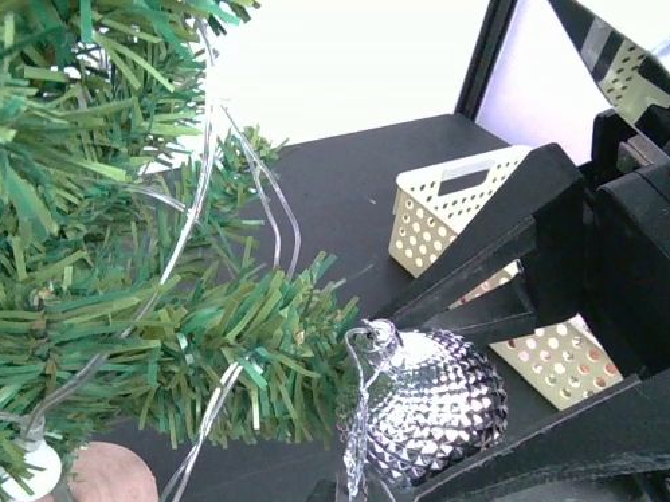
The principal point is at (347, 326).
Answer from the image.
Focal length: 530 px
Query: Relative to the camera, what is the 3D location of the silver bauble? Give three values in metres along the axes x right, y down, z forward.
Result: (0.022, 0.018, 0.132)
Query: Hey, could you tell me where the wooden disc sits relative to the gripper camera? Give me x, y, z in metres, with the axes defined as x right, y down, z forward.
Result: (-0.122, 0.085, 0.273)
